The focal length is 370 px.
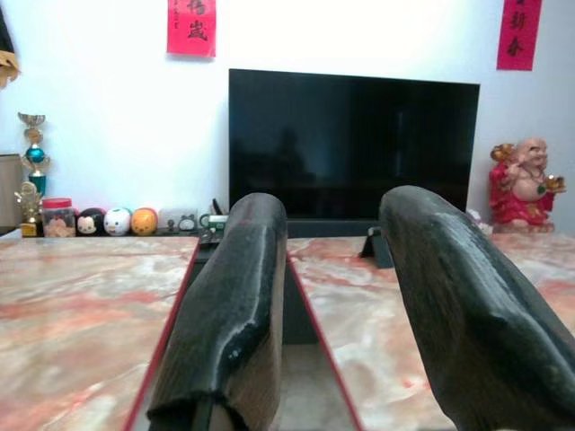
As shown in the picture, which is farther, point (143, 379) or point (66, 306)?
point (66, 306)

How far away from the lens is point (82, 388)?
0.365 meters

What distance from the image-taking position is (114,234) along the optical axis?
1.547 m

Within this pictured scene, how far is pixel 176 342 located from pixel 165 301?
1.809ft

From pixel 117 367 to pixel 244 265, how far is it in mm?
415

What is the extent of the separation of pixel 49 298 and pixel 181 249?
0.317m

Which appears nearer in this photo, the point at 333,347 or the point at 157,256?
the point at 333,347

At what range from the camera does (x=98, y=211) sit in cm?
158.1

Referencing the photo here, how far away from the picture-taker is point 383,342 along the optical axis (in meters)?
0.473

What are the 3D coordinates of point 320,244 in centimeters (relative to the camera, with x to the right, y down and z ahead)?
(8.1, 7.6, 91.3)

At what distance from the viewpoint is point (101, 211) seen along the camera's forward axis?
5.228 feet

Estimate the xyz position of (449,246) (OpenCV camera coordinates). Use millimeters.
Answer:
(29, 6, 66)

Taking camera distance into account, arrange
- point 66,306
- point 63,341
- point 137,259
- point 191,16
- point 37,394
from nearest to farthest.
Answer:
point 37,394 < point 63,341 < point 66,306 < point 137,259 < point 191,16

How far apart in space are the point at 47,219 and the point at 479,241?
5.473 ft

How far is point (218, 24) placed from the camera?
1529 millimetres

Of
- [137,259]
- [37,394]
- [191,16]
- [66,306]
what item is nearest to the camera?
[37,394]

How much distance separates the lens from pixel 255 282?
0.060 metres

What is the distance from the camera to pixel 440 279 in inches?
2.57

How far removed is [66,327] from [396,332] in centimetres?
44.3

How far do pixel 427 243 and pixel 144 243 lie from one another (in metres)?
0.898

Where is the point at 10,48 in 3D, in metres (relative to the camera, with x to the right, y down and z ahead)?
(-1.100, -0.662, 1.430)

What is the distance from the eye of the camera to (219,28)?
5.026 feet

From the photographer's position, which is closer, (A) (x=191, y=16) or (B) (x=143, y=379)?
(B) (x=143, y=379)
